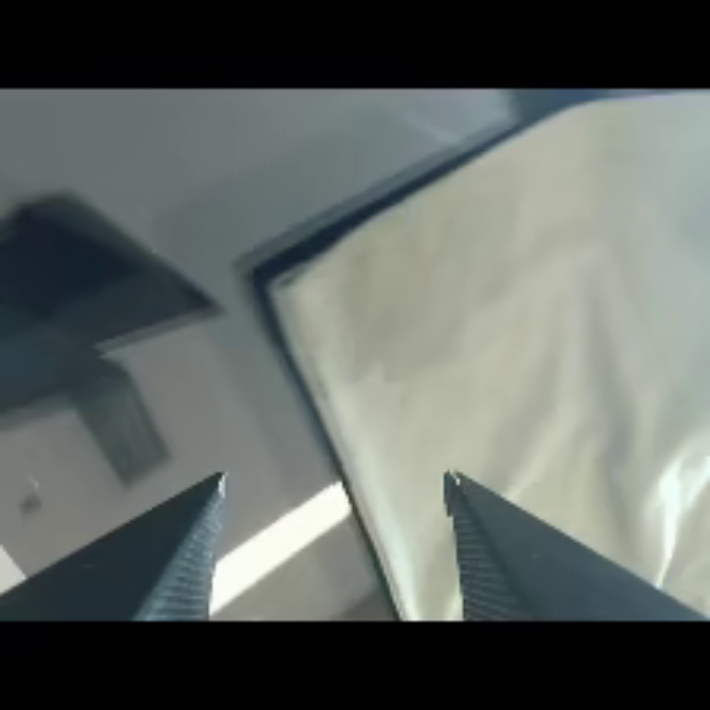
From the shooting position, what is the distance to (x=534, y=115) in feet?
0.766

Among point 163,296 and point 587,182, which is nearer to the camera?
point 163,296

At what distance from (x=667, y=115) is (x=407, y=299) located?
0.419 ft

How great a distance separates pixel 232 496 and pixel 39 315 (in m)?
0.077

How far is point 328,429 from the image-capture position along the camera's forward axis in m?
0.227

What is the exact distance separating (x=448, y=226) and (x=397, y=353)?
0.041 metres

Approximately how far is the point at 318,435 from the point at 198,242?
73mm

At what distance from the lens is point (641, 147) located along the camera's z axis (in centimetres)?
26.9

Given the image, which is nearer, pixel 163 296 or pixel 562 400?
pixel 163 296

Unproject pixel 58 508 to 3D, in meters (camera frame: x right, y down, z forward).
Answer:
(-0.068, 0.035, 0.188)

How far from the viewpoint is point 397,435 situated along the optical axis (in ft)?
0.804

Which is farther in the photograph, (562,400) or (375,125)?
(562,400)

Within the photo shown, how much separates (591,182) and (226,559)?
17.2 cm

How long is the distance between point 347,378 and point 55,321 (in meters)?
0.087

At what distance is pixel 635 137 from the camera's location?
0.265 meters

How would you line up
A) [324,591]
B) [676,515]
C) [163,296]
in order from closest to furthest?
1. [163,296]
2. [324,591]
3. [676,515]

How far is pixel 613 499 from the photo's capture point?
1.095 feet

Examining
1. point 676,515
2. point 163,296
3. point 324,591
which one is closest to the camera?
point 163,296

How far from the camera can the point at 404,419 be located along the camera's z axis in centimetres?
24.4

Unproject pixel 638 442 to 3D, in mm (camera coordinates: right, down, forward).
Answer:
(133, 32, 330)

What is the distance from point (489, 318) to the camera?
0.823 ft

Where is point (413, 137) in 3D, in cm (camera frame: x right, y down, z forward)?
(2.2, -6.4, 21.0)

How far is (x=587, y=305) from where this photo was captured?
280 millimetres
